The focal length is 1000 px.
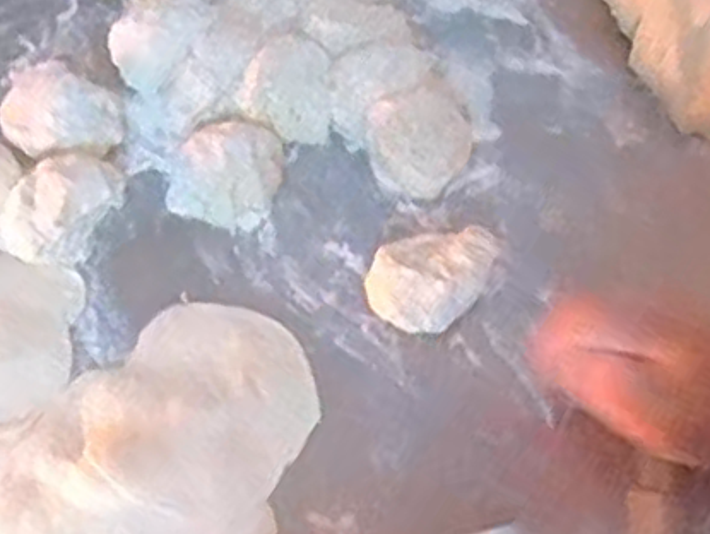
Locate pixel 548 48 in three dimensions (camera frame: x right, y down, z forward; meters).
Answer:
(0.118, -0.133, 0.602)

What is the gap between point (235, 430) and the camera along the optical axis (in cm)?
49.6

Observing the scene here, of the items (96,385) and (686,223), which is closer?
(96,385)

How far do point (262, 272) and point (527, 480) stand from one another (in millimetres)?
174

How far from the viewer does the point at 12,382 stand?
50.6 cm

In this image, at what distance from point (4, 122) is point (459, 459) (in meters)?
0.30

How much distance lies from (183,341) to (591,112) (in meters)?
0.27

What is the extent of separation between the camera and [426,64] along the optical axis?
574 millimetres

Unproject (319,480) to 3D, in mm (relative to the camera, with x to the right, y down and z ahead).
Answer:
(-17, 103, 494)

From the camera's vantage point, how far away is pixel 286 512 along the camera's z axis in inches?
19.11

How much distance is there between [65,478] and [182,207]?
15.8 cm

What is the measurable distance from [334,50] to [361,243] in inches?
4.53

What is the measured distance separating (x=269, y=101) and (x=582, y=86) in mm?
188

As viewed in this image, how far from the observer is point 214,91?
1.824ft

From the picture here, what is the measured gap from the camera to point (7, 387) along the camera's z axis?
504 mm

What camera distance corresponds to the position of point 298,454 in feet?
1.63

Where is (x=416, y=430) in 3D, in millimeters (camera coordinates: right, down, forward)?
(31, 81, 505)

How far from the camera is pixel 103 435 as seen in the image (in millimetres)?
482

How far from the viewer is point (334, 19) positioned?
585mm
